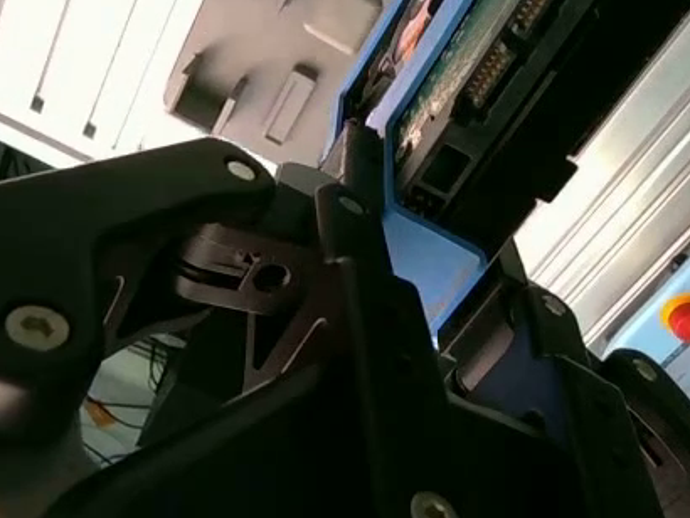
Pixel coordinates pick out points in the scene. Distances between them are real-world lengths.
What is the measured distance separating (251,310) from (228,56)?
37.2 cm

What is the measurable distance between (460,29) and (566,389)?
8.3 centimetres

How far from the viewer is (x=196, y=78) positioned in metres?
0.46

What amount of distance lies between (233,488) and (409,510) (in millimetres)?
18

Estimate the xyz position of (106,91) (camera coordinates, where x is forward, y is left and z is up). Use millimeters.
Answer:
(478, 170, 120)

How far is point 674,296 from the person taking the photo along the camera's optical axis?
0.49m

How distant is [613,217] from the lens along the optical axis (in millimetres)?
507

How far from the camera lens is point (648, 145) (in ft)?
1.55

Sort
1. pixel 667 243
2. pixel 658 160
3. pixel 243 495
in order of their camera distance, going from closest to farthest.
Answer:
pixel 243 495 < pixel 658 160 < pixel 667 243

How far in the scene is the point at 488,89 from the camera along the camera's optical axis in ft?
0.41

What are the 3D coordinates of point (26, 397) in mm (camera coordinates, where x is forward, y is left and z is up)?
(67, 32, -14)

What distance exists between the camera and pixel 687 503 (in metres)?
0.10

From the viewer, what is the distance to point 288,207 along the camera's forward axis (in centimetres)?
11.8

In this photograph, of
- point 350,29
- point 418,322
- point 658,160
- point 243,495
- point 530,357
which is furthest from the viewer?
point 658,160

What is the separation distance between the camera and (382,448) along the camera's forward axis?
7.3cm

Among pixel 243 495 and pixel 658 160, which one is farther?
pixel 658 160

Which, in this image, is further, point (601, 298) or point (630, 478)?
point (601, 298)

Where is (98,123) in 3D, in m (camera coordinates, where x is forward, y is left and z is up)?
(0.492, 0.181, 0.100)

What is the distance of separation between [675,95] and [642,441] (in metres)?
0.41

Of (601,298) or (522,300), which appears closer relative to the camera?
(522,300)

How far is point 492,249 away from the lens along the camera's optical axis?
13.8 cm

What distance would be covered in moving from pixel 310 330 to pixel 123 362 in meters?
1.51

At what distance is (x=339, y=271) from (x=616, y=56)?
66 mm
